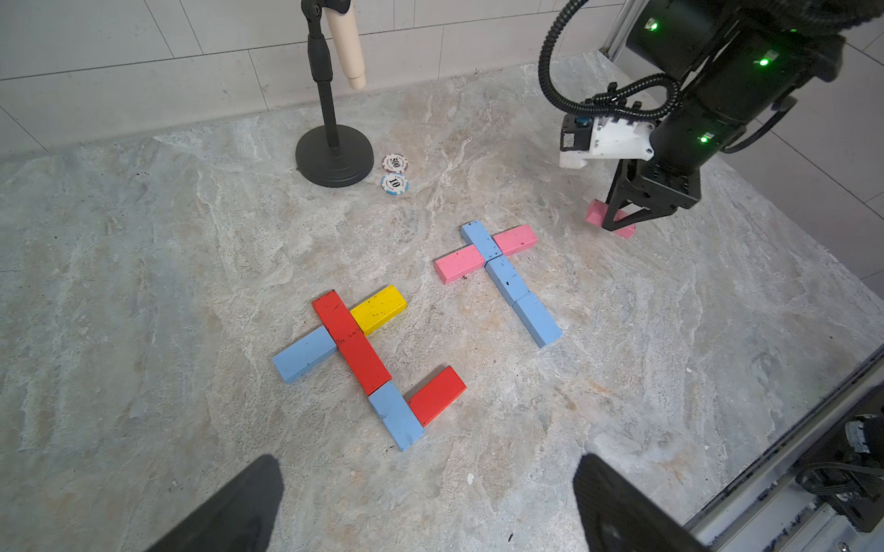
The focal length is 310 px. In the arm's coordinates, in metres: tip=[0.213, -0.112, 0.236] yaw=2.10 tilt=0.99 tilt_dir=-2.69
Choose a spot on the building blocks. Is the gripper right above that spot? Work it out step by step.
Building blocks: at (352, 344)
Going straight down, the gripper lands at: (400, 472)
Error right in the image ~ -0.058 m
Error up in the image ~ 0.114 m
Image right, in the arm's axes = (cos(yaw), sin(yaw)) = (cos(2.10), sin(2.10)) = (-0.505, 0.863)
Image up, in the arm's axes = (-sin(yaw), cos(yaw)) = (-0.863, -0.505)
Move = error right * image right + error up * image up = -0.058 * (-0.505, 0.863) + 0.114 * (-0.863, -0.505) = (-0.069, -0.108) m
Target = tip + move = (0.213, -0.112) + (-0.069, -0.108) = (0.144, -0.220) m
Distance to move = sqrt((-0.069)**2 + (-0.108)**2) = 0.128 m
Lined up (within 0.02 m)? 0.128 >= 0.02, so no
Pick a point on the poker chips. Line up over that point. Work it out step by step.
Poker chips: at (394, 184)
Going straight down, the gripper lands at: (400, 472)
Error right in the image ~ -0.024 m
Error up in the image ~ 0.349 m
Image right, in the arm's axes = (cos(yaw), sin(yaw)) = (cos(2.10), sin(2.10)) = (-0.505, 0.863)
Image up, in the arm's axes = (-sin(yaw), cos(yaw)) = (-0.863, -0.505)
Move = error right * image right + error up * image up = -0.024 * (-0.505, 0.863) + 0.349 * (-0.863, -0.505) = (-0.289, -0.197) m
Target = tip + move = (0.213, -0.112) + (-0.289, -0.197) = (-0.076, -0.309) m
Distance to move = sqrt((-0.289)**2 + (-0.197)**2) = 0.350 m
Lined up before moving (within 0.02 m)? 0.350 >= 0.02, so no
